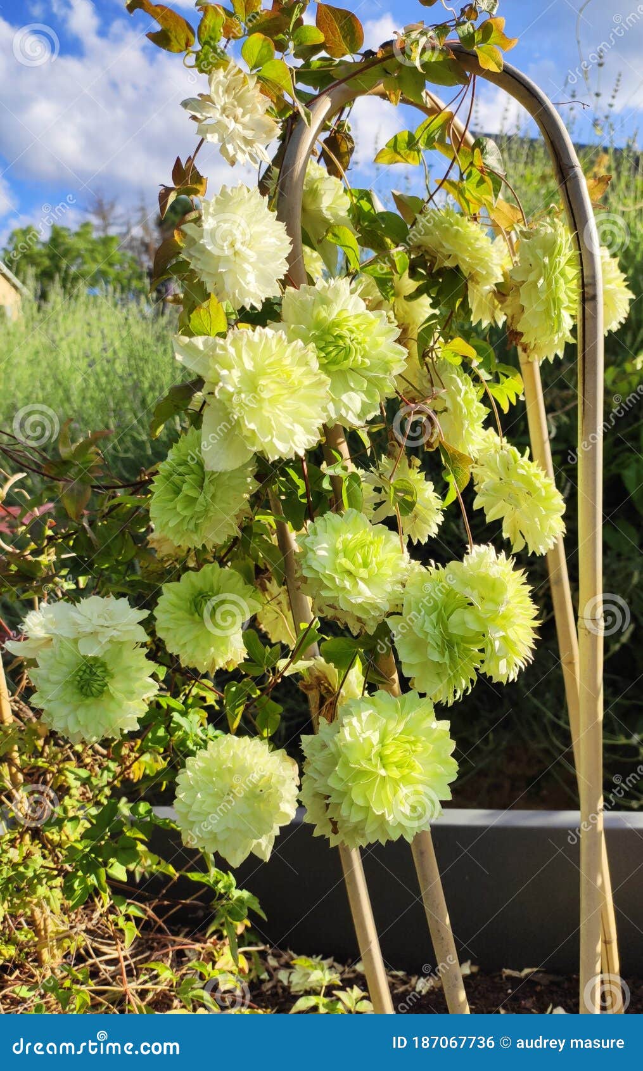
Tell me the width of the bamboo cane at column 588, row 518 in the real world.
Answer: 0.01 meters
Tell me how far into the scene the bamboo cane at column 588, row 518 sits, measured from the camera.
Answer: 0.75 meters
